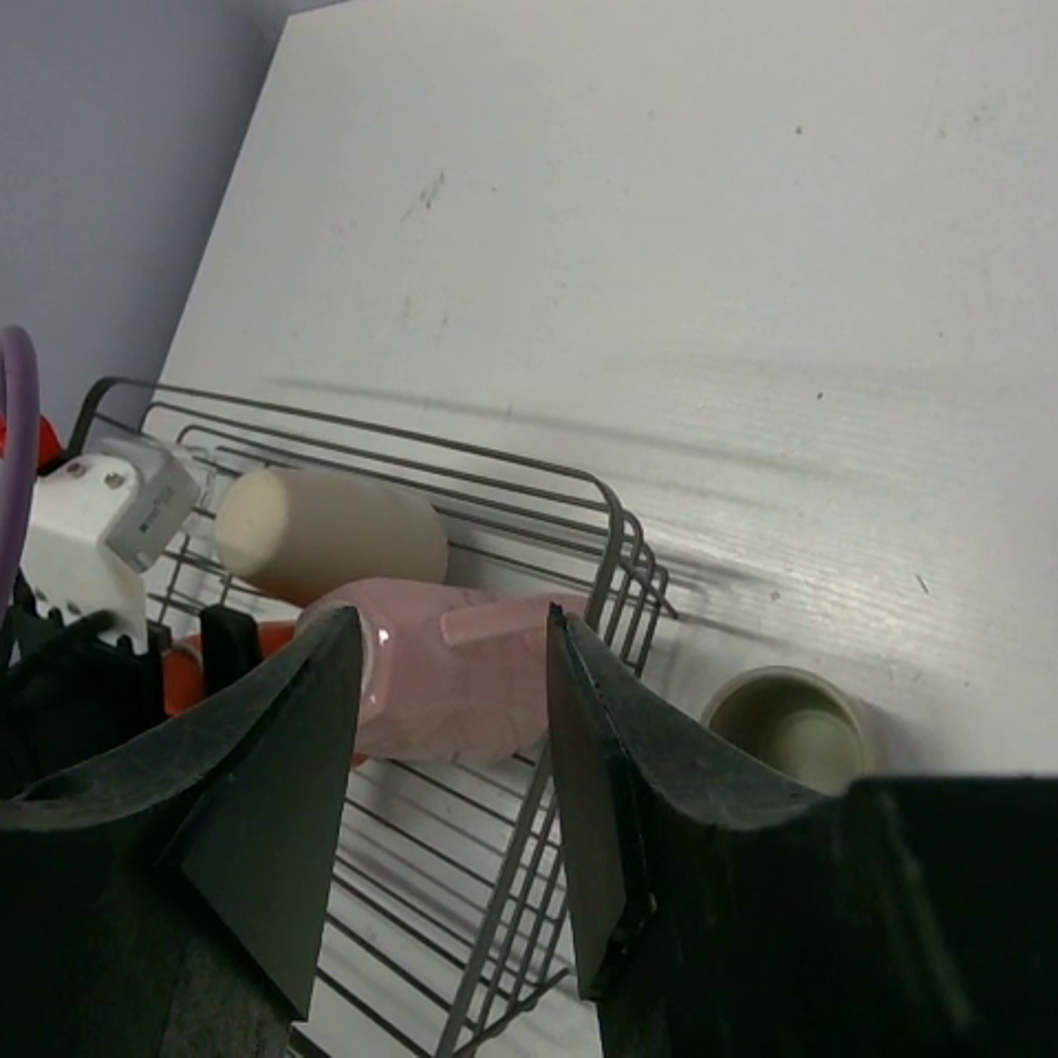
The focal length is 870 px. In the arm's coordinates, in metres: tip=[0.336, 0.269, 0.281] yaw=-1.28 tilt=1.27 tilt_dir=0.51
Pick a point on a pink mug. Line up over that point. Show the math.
Pink mug: at (455, 655)
Where the gripper would land: (849, 736)
Gap right in the picture ≈ -0.123 m
Gap up in the picture ≈ 0.032 m
Picture right, in the arm's axes = (cos(yaw), sin(yaw)) = (cos(-1.28), sin(-1.28)) = (0.287, -0.958)
Picture up, in the arm's axes = (-sin(yaw), cos(yaw)) = (0.958, 0.287)
Move = gap right × picture right + gap up × picture up = -0.123 × (0.287, -0.958) + 0.032 × (0.958, 0.287) = (-0.005, 0.127) m
New position = tip + move = (0.336, 0.269) + (-0.005, 0.127) = (0.331, 0.396) m
Length of the move = √((-0.005)² + 0.127²) = 0.127 m
Lined up already (within 0.02 m)? 0.127 ≥ 0.02, so no
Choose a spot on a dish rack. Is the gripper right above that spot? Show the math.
Dish rack: at (446, 915)
Where the gripper would land: (849, 736)
Gap right in the picture ≈ -0.212 m
Gap up in the picture ≈ -0.080 m
Picture right, in the arm's axes = (cos(yaw), sin(yaw)) = (cos(-1.28), sin(-1.28)) = (0.287, -0.958)
Picture up, in the arm's axes = (-sin(yaw), cos(yaw)) = (0.958, 0.287)
Move = gap right × picture right + gap up × picture up = -0.212 × (0.287, -0.958) + (-0.080) × (0.958, 0.287) = (-0.137, 0.180) m
New position = tip + move = (0.336, 0.269) + (-0.137, 0.180) = (0.199, 0.449) m
Length of the move = √((-0.137)² + 0.180²) = 0.226 m
Lined up (within 0.02 m)? 0.226 ≥ 0.02, so no
